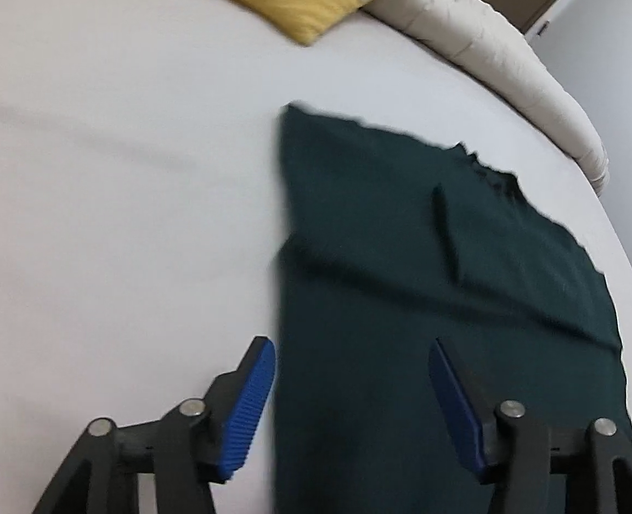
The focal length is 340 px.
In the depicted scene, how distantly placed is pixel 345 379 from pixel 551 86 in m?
0.858

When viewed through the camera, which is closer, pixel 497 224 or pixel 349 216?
pixel 349 216

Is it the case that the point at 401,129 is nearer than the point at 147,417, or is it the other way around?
the point at 147,417

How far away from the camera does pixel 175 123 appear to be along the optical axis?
0.679ft

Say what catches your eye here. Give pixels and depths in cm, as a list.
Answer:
- dark green garment (405, 286): 20.2 cm
- rolled beige duvet (487, 34): 54.0 cm
- white bed sheet (75, 203): 14.9 cm

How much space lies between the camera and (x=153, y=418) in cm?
11.9

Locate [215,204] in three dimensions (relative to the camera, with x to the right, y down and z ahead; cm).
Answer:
(-5.9, -3.0, 18.8)

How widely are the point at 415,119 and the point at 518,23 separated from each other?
271.1 cm

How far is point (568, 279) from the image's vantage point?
0.297m

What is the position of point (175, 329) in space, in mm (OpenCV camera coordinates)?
(-66, 33, 143)

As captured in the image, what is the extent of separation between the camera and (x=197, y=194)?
0.186 meters

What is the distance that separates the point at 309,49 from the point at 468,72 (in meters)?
0.482

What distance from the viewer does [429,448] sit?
158mm

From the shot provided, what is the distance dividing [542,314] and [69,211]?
35.9cm

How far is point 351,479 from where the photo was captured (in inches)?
5.27

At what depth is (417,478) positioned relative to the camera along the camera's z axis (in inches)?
5.69

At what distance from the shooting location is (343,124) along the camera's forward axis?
26.8 cm

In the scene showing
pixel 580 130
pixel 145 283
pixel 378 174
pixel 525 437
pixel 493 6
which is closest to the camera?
pixel 525 437
